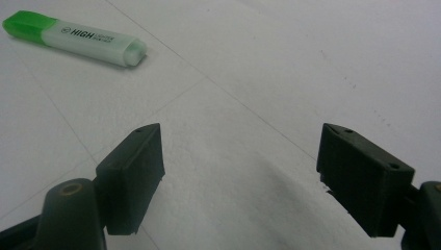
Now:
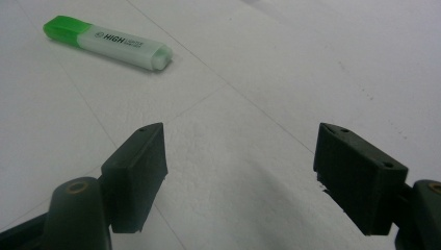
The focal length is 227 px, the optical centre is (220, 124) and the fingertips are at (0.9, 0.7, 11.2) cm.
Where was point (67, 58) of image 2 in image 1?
[31, 57]
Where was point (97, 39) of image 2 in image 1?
[63, 35]
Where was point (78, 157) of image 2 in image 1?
[45, 164]
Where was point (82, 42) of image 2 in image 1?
[47, 39]
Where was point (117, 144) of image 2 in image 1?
[88, 147]
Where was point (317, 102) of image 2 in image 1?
[300, 93]
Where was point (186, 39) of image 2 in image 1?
[162, 32]
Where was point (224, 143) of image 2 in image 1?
[203, 140]
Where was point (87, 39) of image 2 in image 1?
[53, 35]
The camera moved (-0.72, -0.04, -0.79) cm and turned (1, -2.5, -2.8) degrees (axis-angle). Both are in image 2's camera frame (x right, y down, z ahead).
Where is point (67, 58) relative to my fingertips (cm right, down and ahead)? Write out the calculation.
Same point in image 1: (31, 57)
Lens distortion: small
With the camera's turn undone = (31, 57) rotated by (-1, 2.5, 2.8) degrees = (51, 55)
Shift in x = 51 - 67 = -16 px
Pixels from centre = 51 - 220 = -169 px
Depth = (focal length × move right - pixels from centre × move ahead) / shift = (227 × (-0.72) - (-169) × (-0.79)) / (-16) = (-163.44 - 133.51) / (-16) = -296.95 / (-16) = 18.6 cm
Right of the camera ≈ -12.7 cm
Down from the camera ≈ -5.5 cm
From the fingertips = (right, down, depth) - fingertips = (-12.7, -5.5, 18.6) - (0.9, 0.7, 11.2) = (-13.6, -6.2, 7.4) cm
Would the fingertips close on that exact spot? no
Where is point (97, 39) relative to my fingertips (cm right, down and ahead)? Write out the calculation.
Same point in image 1: (63, 35)
Lens distortion: small
With the camera's turn undone = (63, 35) rotated by (-1, 2.5, 2.8) degrees = (82, 35)
Shift in x = 82 - 97 = -15 px
Pixels from centre = 82 - 220 = -138 px
Depth = (focal length × move right - pixels from centre × move ahead) / shift = (227 × (-0.72) - (-138) × (-0.79)) / (-15) = (-163.44 - 109.02) / (-15) = -272.46 / (-15) = 18.2 cm
Right of the camera ≈ -10.0 cm
Down from the camera ≈ -6.9 cm
From the fingertips = (right, down, depth) - fingertips = (-10.0, -6.9, 18.2) - (0.9, 0.7, 11.2) = (-10.9, -7.6, 7.0) cm
Would the fingertips close on that exact spot? no
